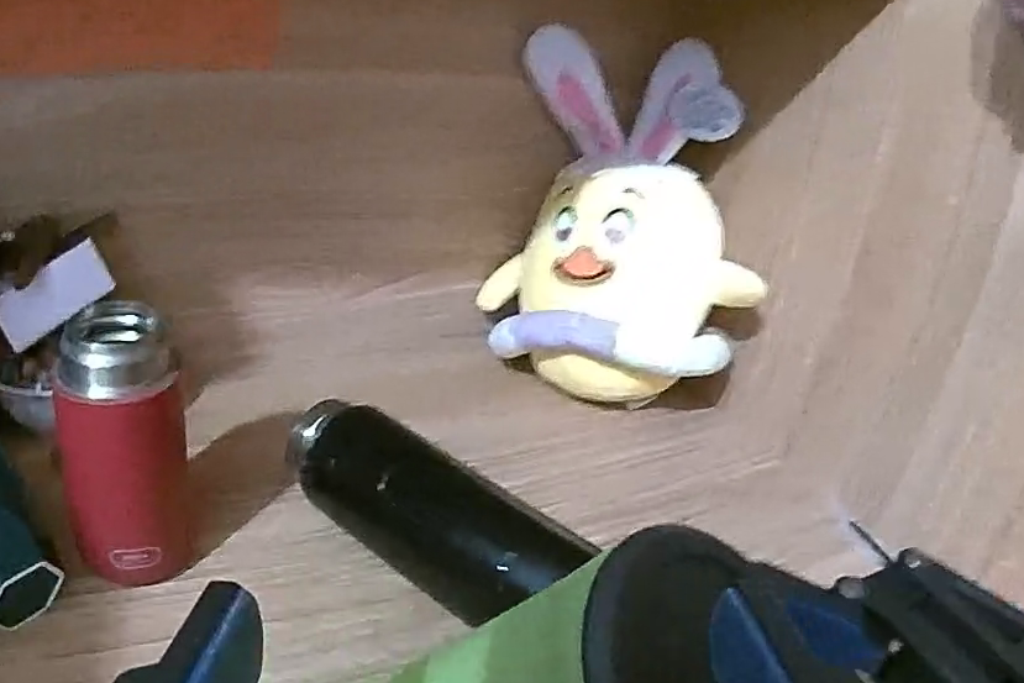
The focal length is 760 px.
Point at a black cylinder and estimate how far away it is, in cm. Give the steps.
Location: (389, 487)
Opposite edges: (395, 567), (461, 463)
Apparent span = √((461 − 395)² + (567 − 463)²) = 123 px
True span ≈ 5.9 cm
Depth = focal length × true span / apparent span = 760 × 5.9 / 123 = 36.5 cm
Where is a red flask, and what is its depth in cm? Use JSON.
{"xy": [121, 415], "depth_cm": 28.8}
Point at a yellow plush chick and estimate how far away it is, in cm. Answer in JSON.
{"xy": [615, 280], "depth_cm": 50.6}
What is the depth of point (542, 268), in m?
0.546
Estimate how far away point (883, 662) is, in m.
0.153
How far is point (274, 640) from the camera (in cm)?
32.9
